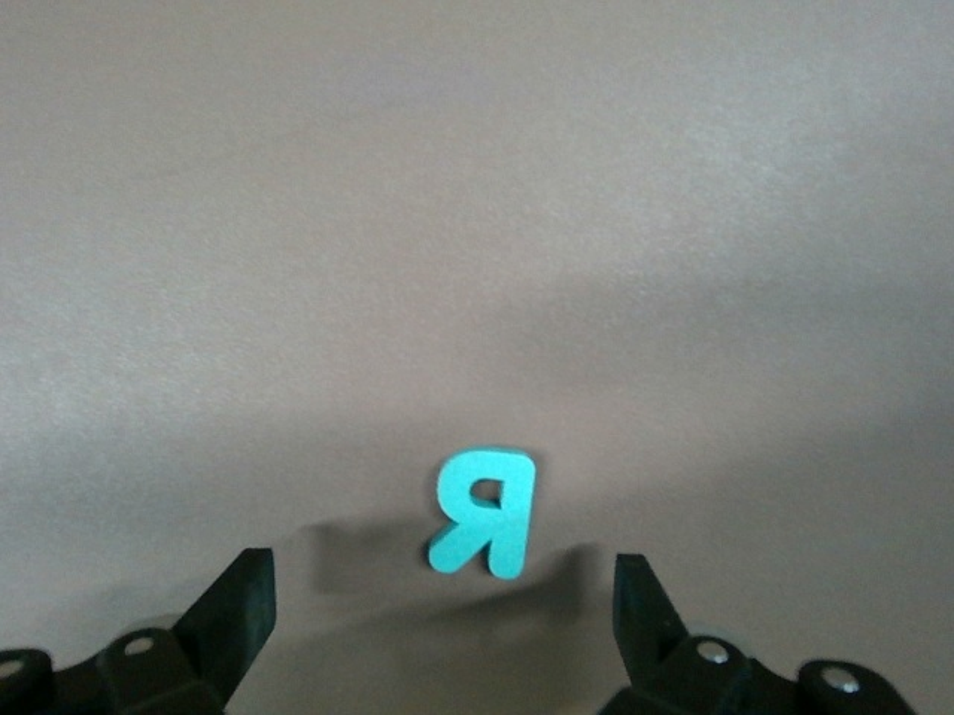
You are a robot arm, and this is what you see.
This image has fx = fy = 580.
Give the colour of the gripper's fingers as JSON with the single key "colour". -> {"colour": "black"}
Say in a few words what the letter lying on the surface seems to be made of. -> Foam or plastic
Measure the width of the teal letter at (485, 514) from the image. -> about 2.4 centimetres
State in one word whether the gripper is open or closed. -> Open
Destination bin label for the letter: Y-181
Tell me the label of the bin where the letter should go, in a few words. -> Bin Y-181
